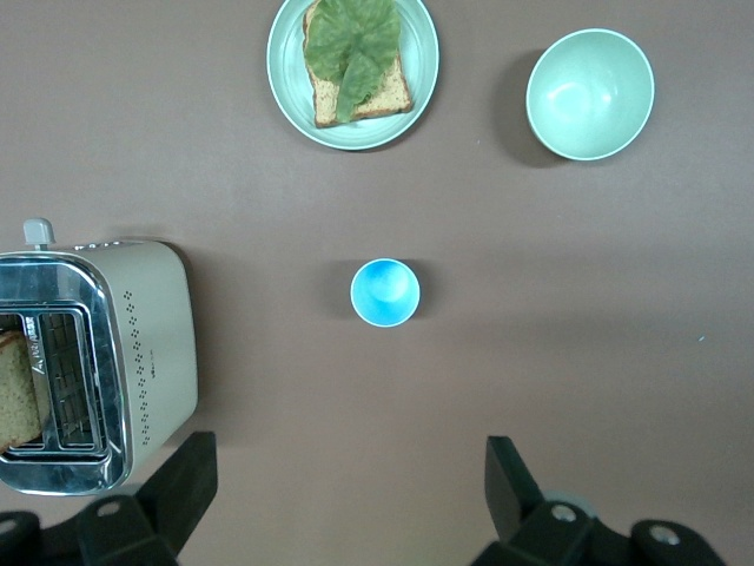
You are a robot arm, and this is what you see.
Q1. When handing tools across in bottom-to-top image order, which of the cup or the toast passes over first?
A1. the toast

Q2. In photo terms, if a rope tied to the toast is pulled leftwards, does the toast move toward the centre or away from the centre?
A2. away from the centre

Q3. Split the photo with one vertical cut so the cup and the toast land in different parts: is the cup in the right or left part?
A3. right

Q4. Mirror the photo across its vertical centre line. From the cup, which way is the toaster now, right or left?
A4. right

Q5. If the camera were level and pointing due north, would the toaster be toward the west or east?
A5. west

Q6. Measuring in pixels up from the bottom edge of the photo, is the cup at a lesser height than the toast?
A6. no

